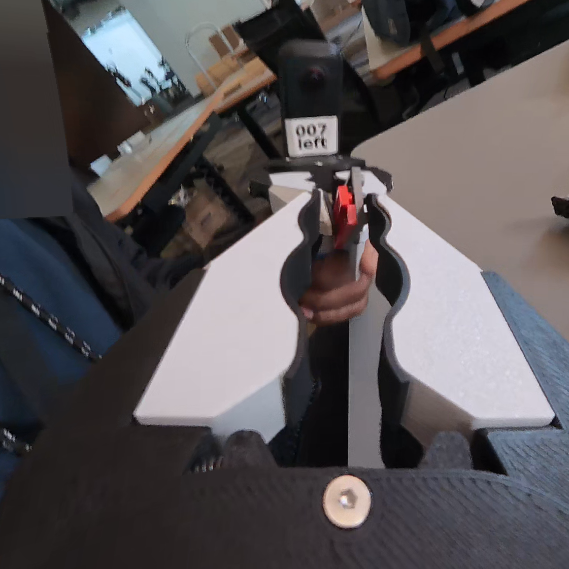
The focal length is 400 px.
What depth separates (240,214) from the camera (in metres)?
2.62

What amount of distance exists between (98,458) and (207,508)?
0.067 feet

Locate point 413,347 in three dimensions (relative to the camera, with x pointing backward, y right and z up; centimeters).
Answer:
(-7.6, 2.5, -1.1)

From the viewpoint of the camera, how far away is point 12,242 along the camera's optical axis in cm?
27.4

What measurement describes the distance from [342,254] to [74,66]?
2.27 meters

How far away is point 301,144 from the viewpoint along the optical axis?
294mm

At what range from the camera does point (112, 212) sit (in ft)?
4.60

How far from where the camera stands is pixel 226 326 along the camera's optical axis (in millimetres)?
84

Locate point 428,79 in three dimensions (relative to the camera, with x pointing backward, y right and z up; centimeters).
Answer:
(-100.8, 41.1, 58.9)

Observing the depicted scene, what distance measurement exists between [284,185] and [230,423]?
0.16 metres

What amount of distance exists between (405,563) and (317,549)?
0.034ft

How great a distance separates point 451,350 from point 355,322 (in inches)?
10.45

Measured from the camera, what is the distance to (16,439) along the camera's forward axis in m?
0.22

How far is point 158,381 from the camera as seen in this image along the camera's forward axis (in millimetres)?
76

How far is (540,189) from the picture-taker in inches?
11.89

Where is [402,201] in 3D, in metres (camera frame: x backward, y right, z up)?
(-0.412, 0.132, 0.094)

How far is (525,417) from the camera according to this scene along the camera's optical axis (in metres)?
0.06
